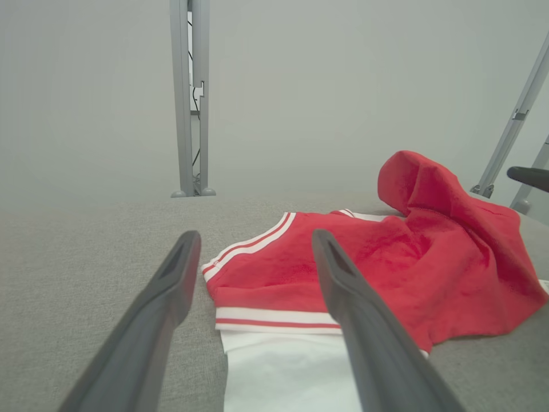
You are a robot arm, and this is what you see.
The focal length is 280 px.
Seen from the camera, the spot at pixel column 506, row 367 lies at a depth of 20.8 cm.
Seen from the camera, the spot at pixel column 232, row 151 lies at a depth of 71.8 cm.
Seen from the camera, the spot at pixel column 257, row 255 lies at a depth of 25.3 cm.
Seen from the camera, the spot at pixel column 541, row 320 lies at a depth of 25.7 cm.
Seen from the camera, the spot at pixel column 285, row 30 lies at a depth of 61.9 cm.
